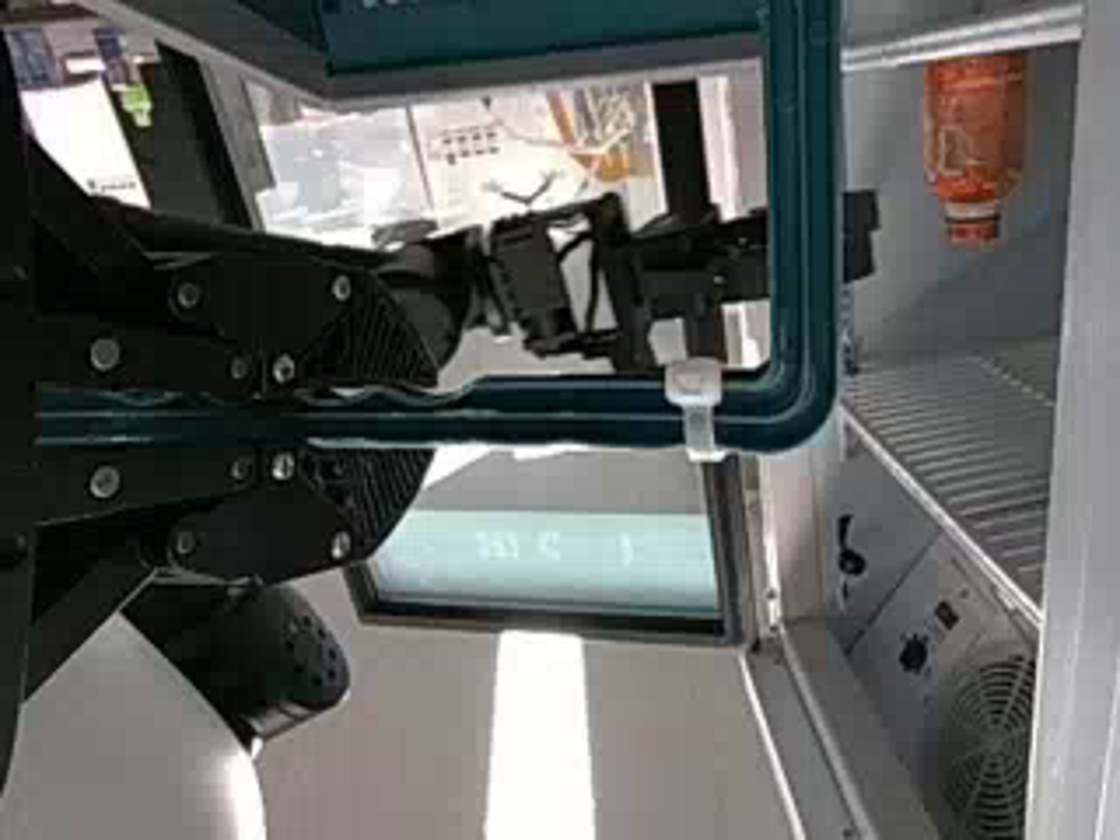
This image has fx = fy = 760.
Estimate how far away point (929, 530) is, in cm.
79.9
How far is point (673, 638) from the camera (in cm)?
90.8
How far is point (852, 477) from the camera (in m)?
0.788
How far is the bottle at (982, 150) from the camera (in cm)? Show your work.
Real size ≈ 6.4 cm
Edge pixels: (925, 150), (1023, 150)
Size in pixels = 1023 − 925 = 98 px
Distance from the camera = focal length × real size / size in pixels = 760 × 6.4 / 98 = 49.6 cm
